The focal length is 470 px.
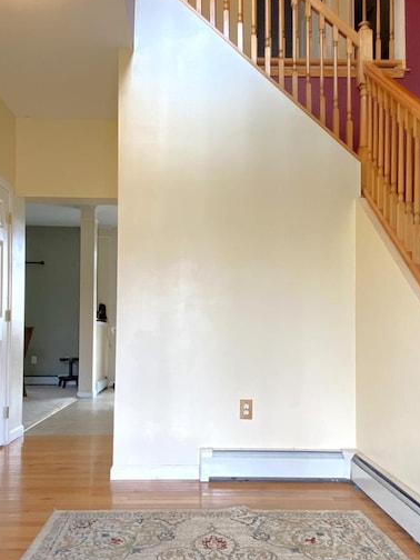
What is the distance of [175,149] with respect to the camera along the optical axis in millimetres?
2974

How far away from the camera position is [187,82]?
3027 mm

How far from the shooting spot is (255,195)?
299cm

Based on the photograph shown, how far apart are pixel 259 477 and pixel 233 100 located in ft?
7.65

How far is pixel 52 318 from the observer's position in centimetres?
840

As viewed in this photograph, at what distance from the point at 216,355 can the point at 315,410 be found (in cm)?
70

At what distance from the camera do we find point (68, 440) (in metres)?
3.78

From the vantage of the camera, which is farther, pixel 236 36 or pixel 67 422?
pixel 67 422

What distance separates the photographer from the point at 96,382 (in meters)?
6.73

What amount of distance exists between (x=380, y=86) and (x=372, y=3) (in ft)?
9.73

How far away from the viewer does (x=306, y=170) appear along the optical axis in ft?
9.94

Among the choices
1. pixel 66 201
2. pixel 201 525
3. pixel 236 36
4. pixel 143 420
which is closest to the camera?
pixel 201 525

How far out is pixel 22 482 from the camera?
8.73 feet

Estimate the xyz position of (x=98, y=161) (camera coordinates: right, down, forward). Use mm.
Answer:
(-910, -949, 3863)

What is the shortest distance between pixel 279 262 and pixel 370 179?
0.74 meters

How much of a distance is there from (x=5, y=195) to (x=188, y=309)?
1.85 meters

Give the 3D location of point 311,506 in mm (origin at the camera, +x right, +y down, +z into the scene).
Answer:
(523, 1169, 2348)

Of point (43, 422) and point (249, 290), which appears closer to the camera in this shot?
point (249, 290)

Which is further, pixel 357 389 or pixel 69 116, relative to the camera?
pixel 69 116

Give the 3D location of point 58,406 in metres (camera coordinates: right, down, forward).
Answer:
(-1.89, 1.58, 5.66)

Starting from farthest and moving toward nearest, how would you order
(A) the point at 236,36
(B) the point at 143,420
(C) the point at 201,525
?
(A) the point at 236,36 > (B) the point at 143,420 > (C) the point at 201,525

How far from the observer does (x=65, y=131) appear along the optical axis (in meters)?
3.91

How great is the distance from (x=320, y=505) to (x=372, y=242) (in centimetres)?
147
